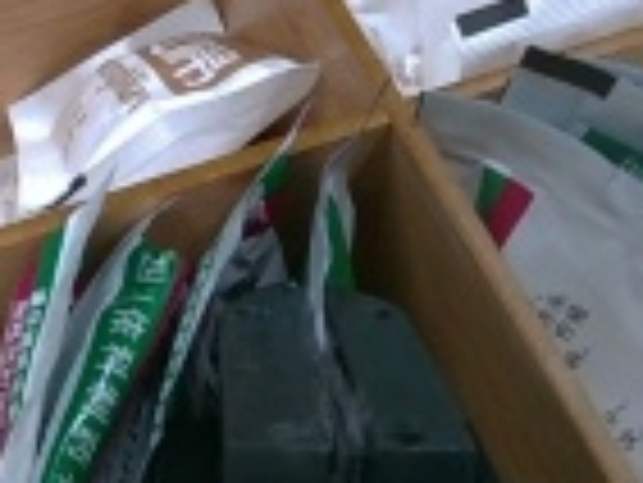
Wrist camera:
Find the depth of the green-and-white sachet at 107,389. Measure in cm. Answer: Approximately 9.5 centimeters.
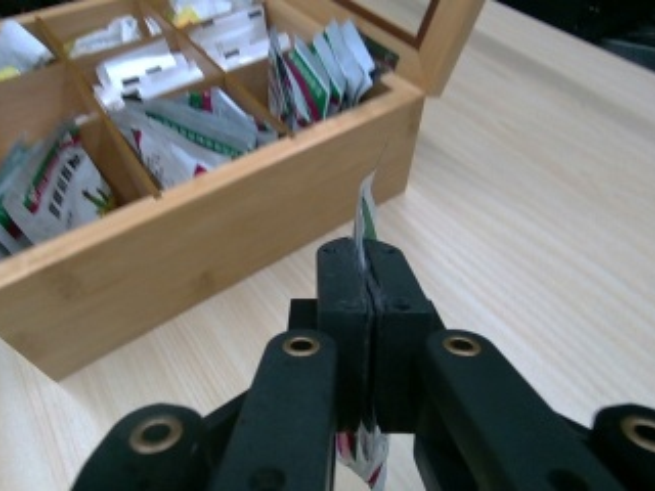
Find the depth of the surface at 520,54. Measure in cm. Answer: Approximately 41.9 centimeters.
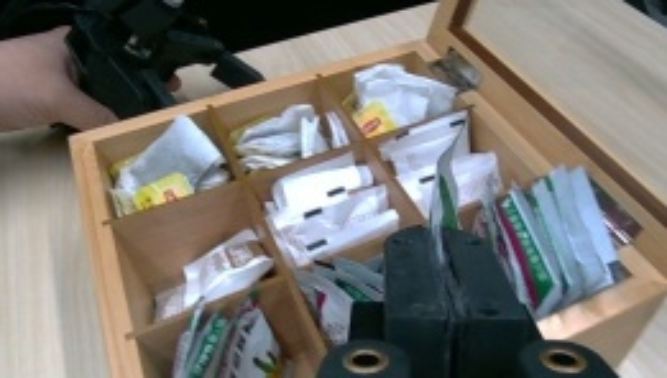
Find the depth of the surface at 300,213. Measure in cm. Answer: Approximately 28.9 centimeters.
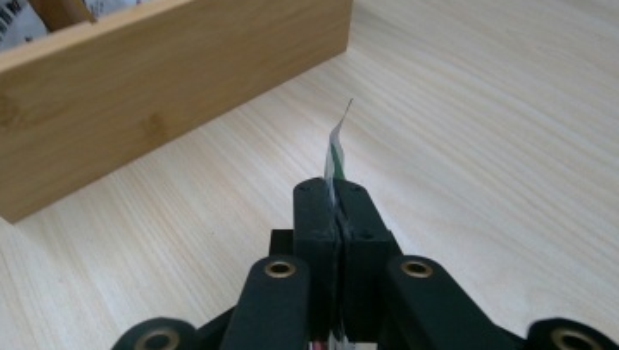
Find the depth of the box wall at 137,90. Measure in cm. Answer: Approximately 17.9 centimeters.
